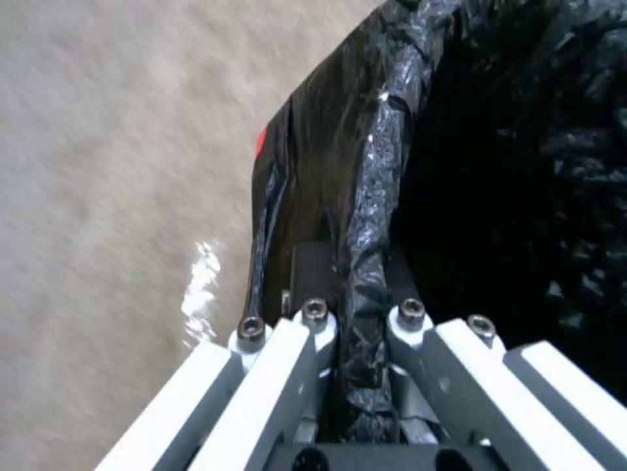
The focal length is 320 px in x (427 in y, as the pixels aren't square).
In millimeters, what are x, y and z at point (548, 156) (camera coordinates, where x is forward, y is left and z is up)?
(179, -130, 33)

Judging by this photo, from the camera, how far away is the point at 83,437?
1.028 feet

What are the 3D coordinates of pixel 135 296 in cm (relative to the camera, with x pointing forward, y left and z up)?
(38.9, 22.2, -5.6)

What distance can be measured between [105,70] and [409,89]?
1.873ft

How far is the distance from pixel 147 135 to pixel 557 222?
1.705 ft

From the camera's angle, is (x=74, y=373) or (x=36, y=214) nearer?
(x=74, y=373)

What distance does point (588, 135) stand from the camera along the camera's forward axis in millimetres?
167

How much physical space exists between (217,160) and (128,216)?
15.7 centimetres

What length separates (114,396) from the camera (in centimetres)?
33.8

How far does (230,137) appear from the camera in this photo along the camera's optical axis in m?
0.566

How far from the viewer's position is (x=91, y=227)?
1.313 ft

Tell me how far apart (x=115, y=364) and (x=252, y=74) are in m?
0.485

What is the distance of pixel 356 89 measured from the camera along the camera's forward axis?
0.407ft

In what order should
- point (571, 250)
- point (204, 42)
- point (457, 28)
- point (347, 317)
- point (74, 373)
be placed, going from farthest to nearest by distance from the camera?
point (204, 42)
point (74, 373)
point (571, 250)
point (457, 28)
point (347, 317)

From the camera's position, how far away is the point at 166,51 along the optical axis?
590 millimetres

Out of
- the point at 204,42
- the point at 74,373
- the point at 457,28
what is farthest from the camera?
the point at 204,42

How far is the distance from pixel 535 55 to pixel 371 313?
0.443ft

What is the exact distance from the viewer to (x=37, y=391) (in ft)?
1.028

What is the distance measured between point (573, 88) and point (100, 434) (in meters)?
0.434

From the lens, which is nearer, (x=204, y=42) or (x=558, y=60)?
(x=558, y=60)

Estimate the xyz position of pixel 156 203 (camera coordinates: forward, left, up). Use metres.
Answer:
(0.452, 0.227, 0.033)

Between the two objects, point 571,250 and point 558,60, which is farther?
point 571,250

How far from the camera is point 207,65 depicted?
2.036 ft
